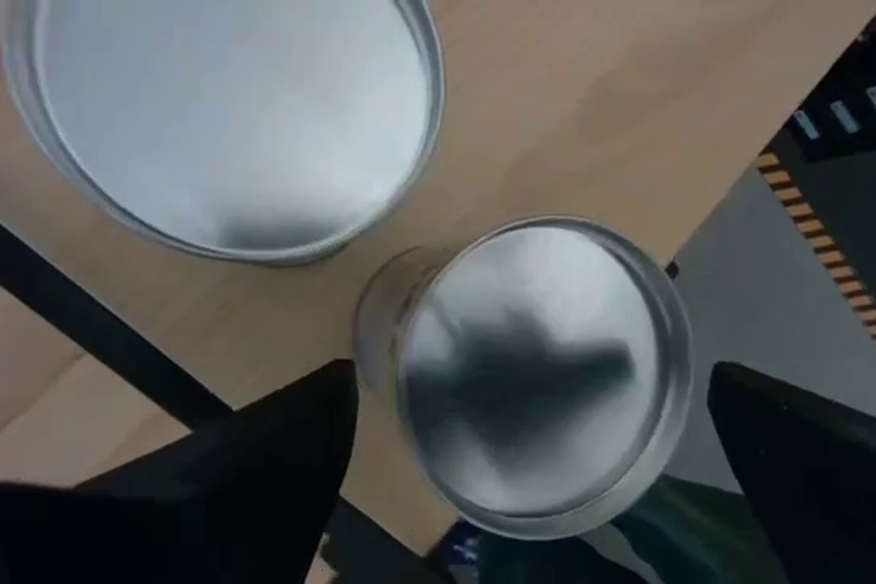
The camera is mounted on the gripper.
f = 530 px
Query: I'm aiming for the grey-topped can seen at 234,115: left or right from here?
Result: left
